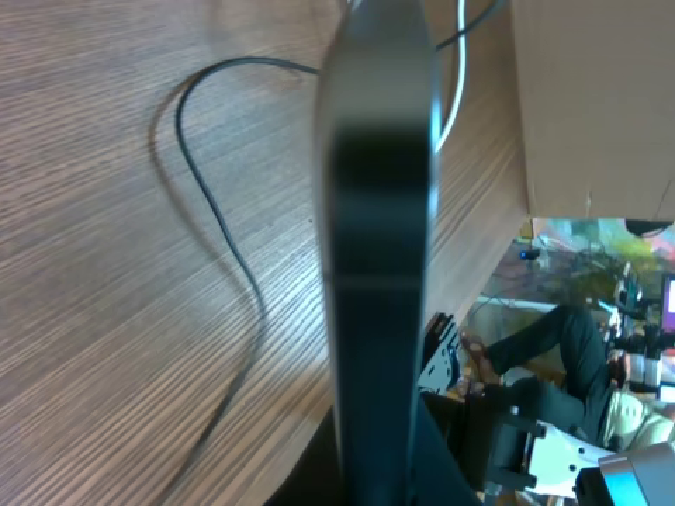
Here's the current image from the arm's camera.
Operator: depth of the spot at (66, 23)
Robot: In this image, the depth of the spot at (66, 23) is roughly 0.253 meters.
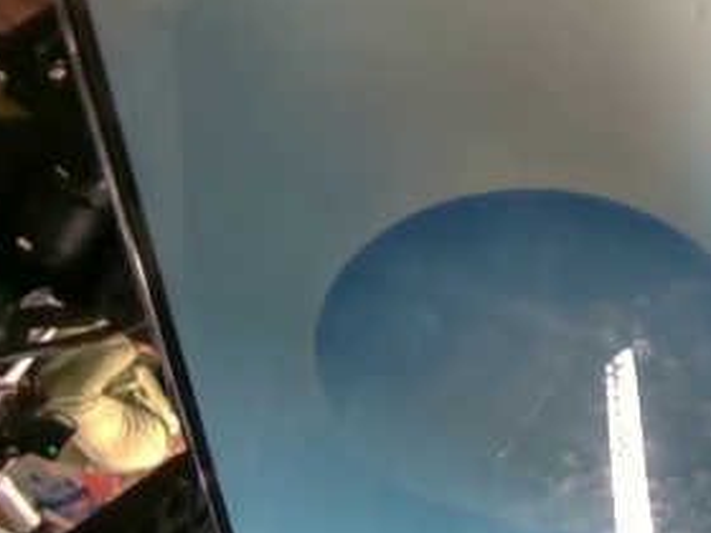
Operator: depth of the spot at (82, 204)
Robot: In this image, the depth of the spot at (82, 204) is roughly 0.436 meters.
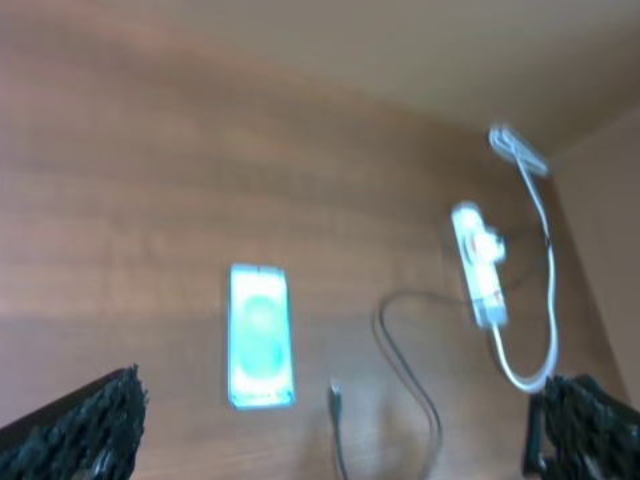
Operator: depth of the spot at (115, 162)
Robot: In this image, the depth of the spot at (115, 162) is roughly 0.477 meters.
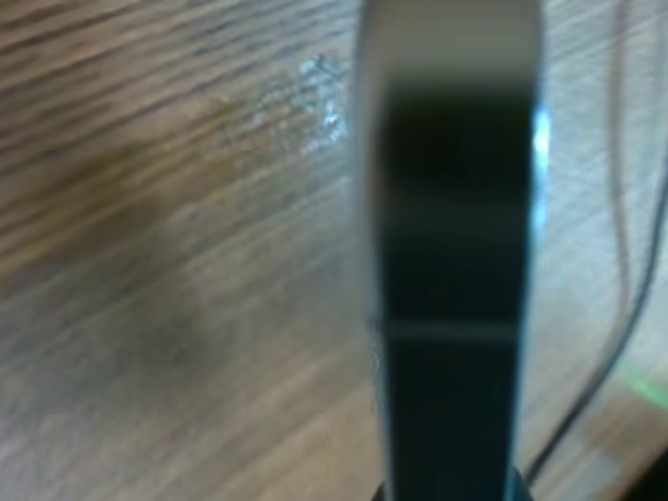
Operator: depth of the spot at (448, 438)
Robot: In this image, the depth of the spot at (448, 438) is roughly 0.051 meters.
